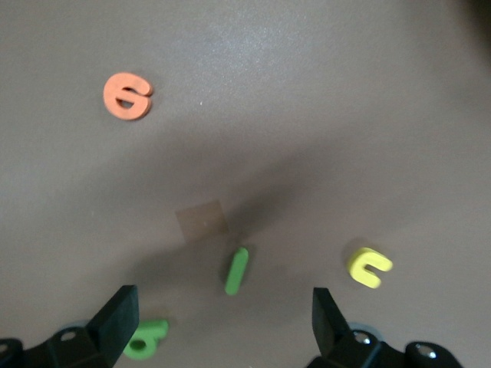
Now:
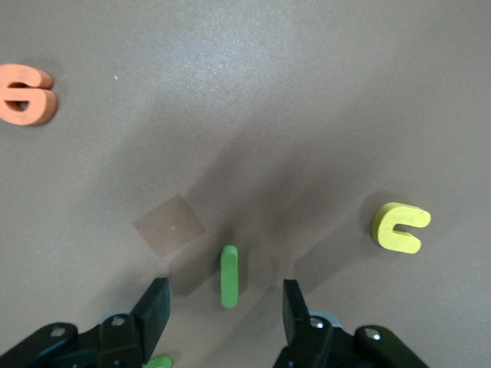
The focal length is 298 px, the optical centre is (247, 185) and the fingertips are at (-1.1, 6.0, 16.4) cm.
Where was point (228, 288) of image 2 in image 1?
[233, 280]
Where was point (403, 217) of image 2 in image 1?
[373, 260]
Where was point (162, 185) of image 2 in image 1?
[208, 189]
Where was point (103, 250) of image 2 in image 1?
[145, 226]
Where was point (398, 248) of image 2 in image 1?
[363, 281]
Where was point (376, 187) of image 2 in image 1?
[359, 234]
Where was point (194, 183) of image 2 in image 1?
[232, 195]
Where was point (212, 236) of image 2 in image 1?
[231, 237]
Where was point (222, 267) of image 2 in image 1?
[233, 264]
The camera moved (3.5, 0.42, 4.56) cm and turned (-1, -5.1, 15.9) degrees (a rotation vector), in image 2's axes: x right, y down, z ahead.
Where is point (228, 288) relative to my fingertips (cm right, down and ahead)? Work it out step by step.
In image 1: (233, 280)
Lens distortion: small
Corrected for the turn = (233, 280) rotated by (1, 5.1, -15.9) degrees = (285, 271)
Shift in x = 285 − 228 = 57 px
Pixels from centre = 285 − 247 = 38 px
Depth = (focal length × move right − pixels from centre × move ahead) / shift = (298 × 3.5 − 38 × 4.56) / 57 = (1043 − 173.28) / 57 = 869.72 / 57 = 15.3 cm
Right of the camera = (x − centre x) × depth / focal length = (228 − 247) × 15.3 / 298 = -1.0 cm
Down from the camera = (y − centre y) × depth / focal length = (288 − 185) × 15.3 / 298 = 5.3 cm
From the fingertips = (right, down, depth) − fingertips = (-1.0, 5.3, 15.3) − (-1.1, 6.0, 16.4) = (0.1, -0.7, -1.1) cm
Between the fingers? yes
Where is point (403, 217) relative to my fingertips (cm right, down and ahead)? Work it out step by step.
In image 1: (373, 260)
Lens distortion: small
Corrected for the turn = (373, 260) rotated by (1, 5.1, -15.9) degrees = (421, 215)
Shift in x = 421 − 403 = 18 px
Pixels from centre = 421 − 247 = 174 px
Depth = (focal length × move right − pixels from centre × move ahead) / shift = (298 × 3.5 − 174 × 4.56) / 18 = (1043 − 793.44) / 18 = 249.56 / 18 = 13.9 cm
Right of the camera = (x − centre x) × depth / focal length = (403 − 247) × 13.9 / 298 = 7.3 cm
Down from the camera = (y − centre y) × depth / focal length = (217 − 185) × 13.9 / 298 = 1.5 cm
From the fingertips = (right, down, depth) − fingertips = (7.3, 1.5, 13.9) − (-1.1, 6.0, 16.4) = (8.4, -4.5, -2.5) cm
Between the fingers? no
